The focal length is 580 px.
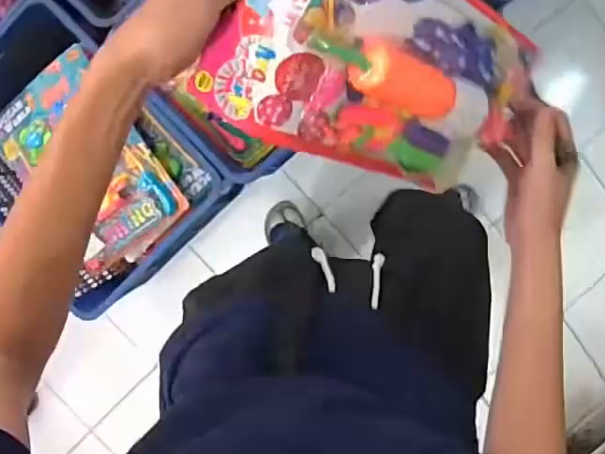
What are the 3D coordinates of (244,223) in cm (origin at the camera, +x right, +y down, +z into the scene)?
(-14.8, -1.1, 147.5)

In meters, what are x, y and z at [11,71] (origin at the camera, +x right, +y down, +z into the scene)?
(-0.655, -0.386, 1.182)

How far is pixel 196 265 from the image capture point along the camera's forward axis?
1.44 m

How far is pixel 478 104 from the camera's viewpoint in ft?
1.43

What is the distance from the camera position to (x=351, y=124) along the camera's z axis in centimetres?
43.6

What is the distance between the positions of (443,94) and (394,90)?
1.76 inches

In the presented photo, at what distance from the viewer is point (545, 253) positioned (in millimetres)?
447

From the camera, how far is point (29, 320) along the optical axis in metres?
0.35

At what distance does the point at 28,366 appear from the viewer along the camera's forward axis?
351 mm

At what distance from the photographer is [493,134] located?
1.623ft

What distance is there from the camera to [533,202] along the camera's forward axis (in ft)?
1.49

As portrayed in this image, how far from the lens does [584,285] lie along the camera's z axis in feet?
4.47

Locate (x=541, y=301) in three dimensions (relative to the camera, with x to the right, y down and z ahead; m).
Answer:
(0.191, 0.053, 0.431)
